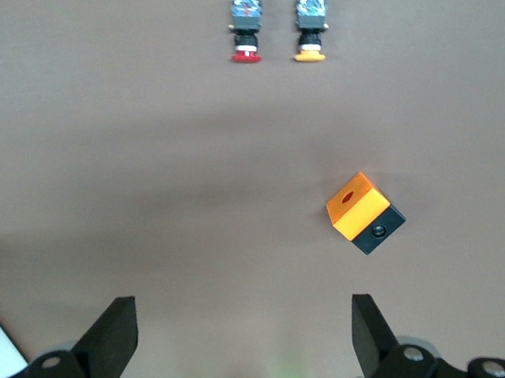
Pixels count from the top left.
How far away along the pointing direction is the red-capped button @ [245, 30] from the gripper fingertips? 318 millimeters
